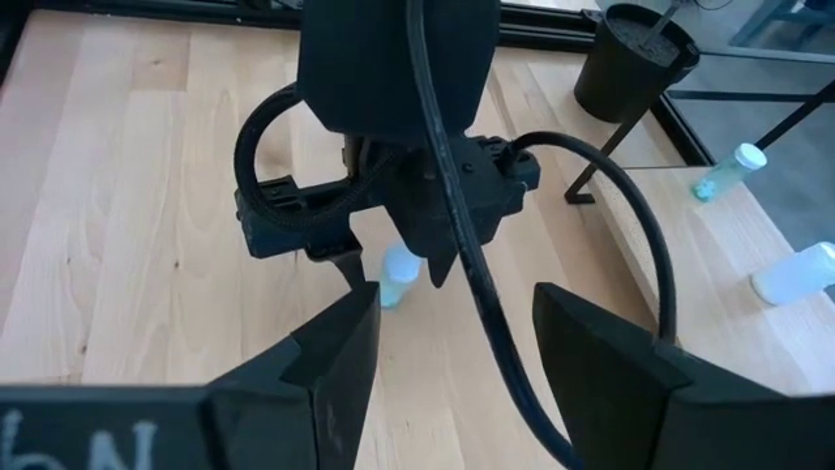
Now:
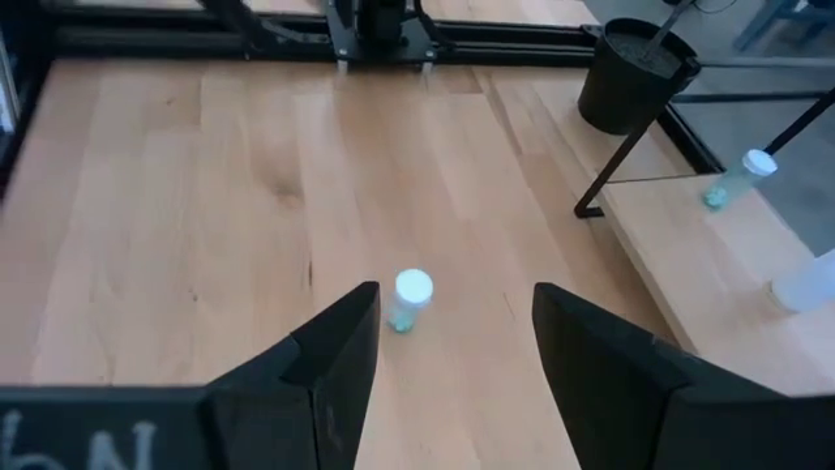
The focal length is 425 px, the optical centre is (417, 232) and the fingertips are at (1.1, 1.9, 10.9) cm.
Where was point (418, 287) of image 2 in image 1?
[407, 265]
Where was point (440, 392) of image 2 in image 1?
[425, 370]
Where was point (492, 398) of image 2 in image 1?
[478, 379]
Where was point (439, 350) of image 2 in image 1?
[426, 329]
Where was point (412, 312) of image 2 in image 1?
[400, 288]
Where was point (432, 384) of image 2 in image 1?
[418, 362]
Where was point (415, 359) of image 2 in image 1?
[401, 335]
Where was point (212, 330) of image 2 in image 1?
[194, 300]
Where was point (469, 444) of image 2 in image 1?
[452, 423]
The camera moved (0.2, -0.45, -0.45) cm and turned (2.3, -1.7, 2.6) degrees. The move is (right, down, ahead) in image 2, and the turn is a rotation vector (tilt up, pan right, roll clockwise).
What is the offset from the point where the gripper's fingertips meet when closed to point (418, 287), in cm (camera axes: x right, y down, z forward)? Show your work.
Match in image 1: (407, 265)
Lens distortion: small
With the camera's turn undone = (407, 265) rotated by (-2.3, 1.7, -2.6) degrees = (421, 282)
Parallax in y = 282 − 287 = -5 px, too small to triangulate
Estimated depth ≈ 29.8 cm
Right of the camera = (x − centre x) × depth / focal length = (418 − 417) × 29.8 / 425 = 0.1 cm
Down from the camera = (y − centre y) × depth / focal length = (287 − 232) × 29.8 / 425 = 3.9 cm
Offset = (right, down, depth) − fingertips = (0.1, 3.9, 29.8) − (1.1, 1.9, 10.9) = (-1.0, 2.0, 18.9) cm
Would the fingertips close on that exact spot? no
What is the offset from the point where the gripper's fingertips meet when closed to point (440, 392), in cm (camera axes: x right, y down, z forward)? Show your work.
Match in image 1: (425, 370)
Lens distortion: small
With the camera's turn undone = (425, 370) rotated by (-2.3, 1.7, -2.6) degrees = (445, 388)
Parallax in x = 445 − 440 = 5 px, too small to triangulate
Estimated depth ≈ 31.9 cm
Right of the camera = (x − centre x) × depth / focal length = (440 − 417) × 31.9 / 425 = 1.7 cm
Down from the camera = (y − centre y) × depth / focal length = (392 − 232) × 31.9 / 425 = 12.0 cm
Offset = (right, down, depth) − fingertips = (1.7, 12.0, 31.9) − (1.1, 1.9, 10.9) = (0.6, 10.1, 21.0) cm
Would the fingertips close on that exact spot? no
